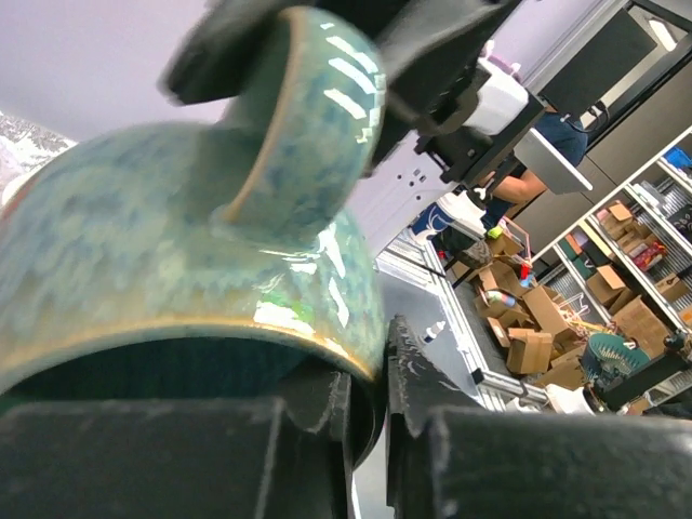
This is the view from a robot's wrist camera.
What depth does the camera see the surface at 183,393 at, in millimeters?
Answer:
144 mm
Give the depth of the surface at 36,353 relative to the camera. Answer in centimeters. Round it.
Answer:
8 cm
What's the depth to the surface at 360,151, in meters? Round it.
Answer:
0.09 m
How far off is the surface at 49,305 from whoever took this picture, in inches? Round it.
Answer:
3 in
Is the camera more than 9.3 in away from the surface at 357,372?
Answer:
nope
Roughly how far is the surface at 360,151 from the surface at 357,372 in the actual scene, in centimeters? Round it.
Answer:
4 cm
